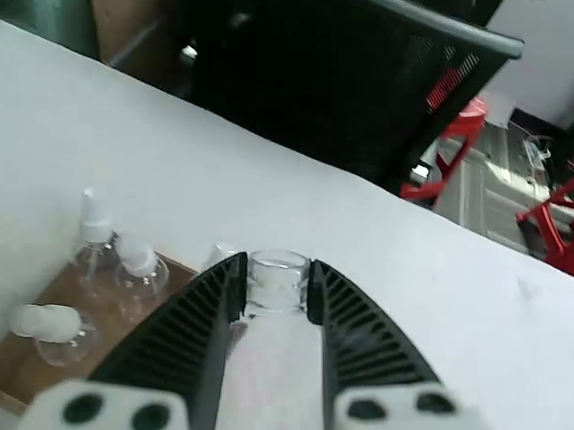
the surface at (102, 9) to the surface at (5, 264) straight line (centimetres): 96.8
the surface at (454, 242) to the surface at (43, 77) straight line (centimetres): 58.2
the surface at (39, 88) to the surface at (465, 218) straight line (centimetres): 154.1
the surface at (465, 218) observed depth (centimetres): 167.0
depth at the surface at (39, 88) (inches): 21.1
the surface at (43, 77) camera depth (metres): 0.549
